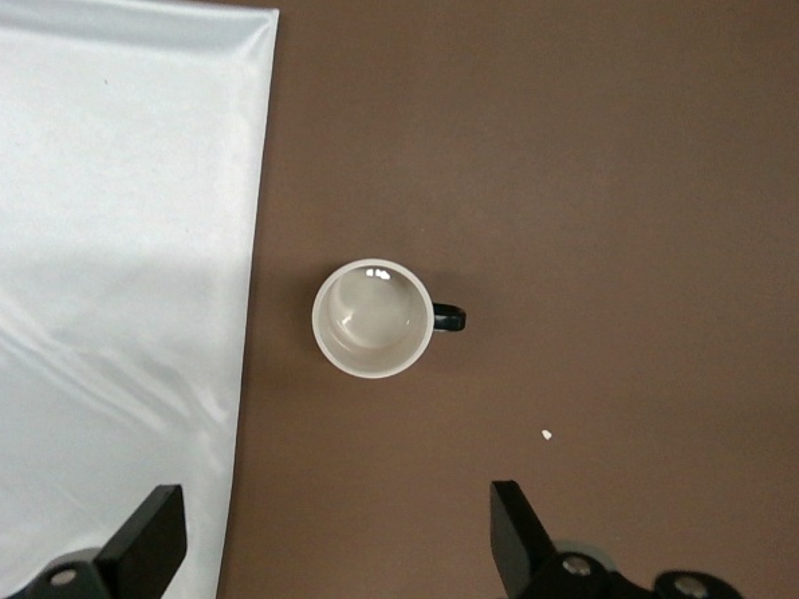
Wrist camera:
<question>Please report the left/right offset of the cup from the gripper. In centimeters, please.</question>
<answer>Right: 1.8 cm.</answer>
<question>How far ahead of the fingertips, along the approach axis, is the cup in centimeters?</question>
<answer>Approximately 32.4 cm.</answer>
